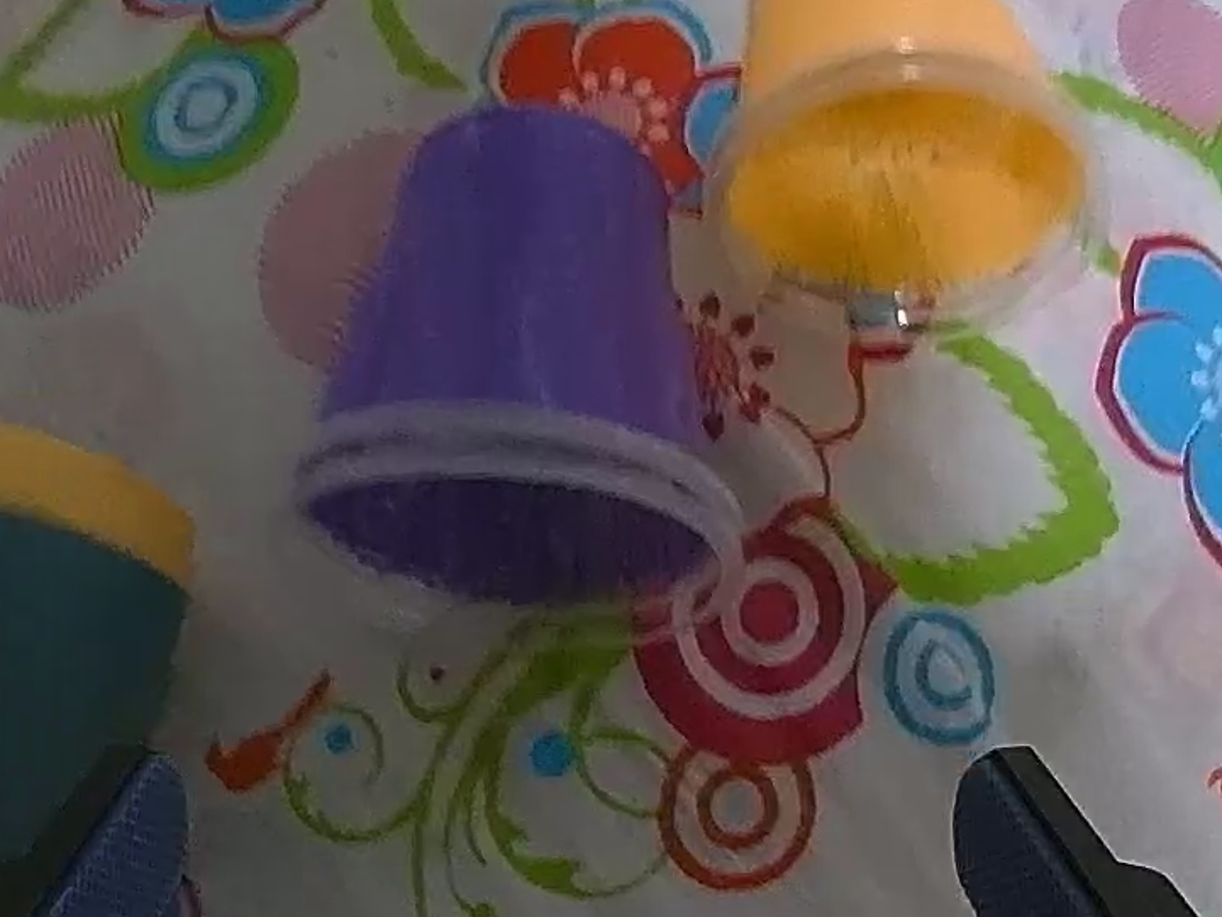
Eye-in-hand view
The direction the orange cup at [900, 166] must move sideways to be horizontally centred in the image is left.
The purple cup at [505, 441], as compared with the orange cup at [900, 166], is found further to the left in the image.
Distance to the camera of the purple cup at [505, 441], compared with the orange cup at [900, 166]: closer.
